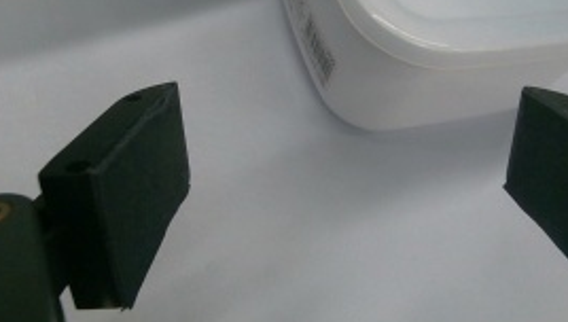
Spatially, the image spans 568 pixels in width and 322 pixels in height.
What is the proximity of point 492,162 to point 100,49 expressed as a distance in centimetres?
17.1

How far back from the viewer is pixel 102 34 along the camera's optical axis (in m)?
0.186

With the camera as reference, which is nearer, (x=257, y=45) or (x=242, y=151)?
(x=242, y=151)

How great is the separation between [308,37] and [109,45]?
3.12 inches

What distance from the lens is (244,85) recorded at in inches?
7.45

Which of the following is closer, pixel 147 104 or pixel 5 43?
pixel 147 104

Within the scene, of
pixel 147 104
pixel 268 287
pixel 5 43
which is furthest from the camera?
pixel 5 43

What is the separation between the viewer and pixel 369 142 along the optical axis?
18.9 cm

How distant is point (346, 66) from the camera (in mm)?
161

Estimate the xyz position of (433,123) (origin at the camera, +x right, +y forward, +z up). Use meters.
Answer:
(0.066, 0.198, 0.017)

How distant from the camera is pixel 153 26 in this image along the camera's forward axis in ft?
0.634

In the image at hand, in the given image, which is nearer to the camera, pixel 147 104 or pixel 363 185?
pixel 147 104

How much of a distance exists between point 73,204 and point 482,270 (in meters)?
0.151

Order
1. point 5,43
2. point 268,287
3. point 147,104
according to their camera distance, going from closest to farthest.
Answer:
point 147,104 → point 268,287 → point 5,43

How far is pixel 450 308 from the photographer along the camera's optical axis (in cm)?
16.4

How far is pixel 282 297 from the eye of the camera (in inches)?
6.05

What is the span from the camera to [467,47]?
138mm

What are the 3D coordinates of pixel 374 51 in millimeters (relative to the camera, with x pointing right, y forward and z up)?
(30, 146, 36)

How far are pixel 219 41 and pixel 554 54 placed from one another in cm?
13.2

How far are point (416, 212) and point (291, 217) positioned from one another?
50mm

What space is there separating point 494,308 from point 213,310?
0.101 meters

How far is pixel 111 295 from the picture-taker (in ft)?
0.258

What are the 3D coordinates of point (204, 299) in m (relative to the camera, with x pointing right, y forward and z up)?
(-0.024, 0.149, -0.043)
